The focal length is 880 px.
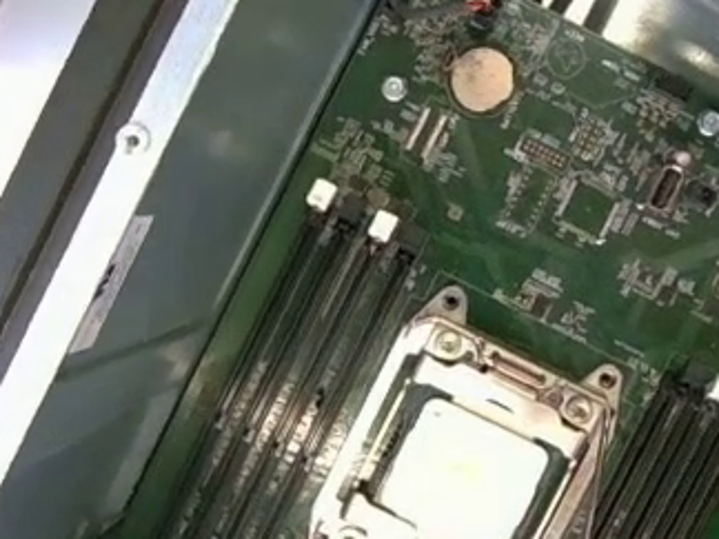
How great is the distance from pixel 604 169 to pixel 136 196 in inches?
6.99

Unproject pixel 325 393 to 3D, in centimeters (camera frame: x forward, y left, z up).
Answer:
(28.4, 1.0, -3.9)

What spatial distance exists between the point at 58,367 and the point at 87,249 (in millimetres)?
19

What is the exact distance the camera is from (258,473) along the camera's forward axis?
0.28 m

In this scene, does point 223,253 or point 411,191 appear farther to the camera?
point 411,191

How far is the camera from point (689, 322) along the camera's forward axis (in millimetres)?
273

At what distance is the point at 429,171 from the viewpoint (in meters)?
0.28

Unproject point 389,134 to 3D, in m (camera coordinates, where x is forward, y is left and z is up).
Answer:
(0.279, -0.010, 0.043)

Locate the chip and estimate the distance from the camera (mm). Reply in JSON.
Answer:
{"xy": [460, 475], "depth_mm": 274}

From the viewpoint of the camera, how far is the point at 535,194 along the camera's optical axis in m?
0.28

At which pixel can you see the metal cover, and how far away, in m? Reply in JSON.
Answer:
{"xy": [520, 362], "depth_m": 0.273}

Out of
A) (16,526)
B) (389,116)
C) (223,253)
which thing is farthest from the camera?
(389,116)

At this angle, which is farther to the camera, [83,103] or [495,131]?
[495,131]

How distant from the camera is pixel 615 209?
0.27 meters

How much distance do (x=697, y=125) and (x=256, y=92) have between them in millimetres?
144

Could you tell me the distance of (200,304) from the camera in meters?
0.26

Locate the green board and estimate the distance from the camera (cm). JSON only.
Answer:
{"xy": [642, 196], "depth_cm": 27.2}

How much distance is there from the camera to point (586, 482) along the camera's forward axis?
10.88 inches

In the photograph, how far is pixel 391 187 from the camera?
0.917 ft
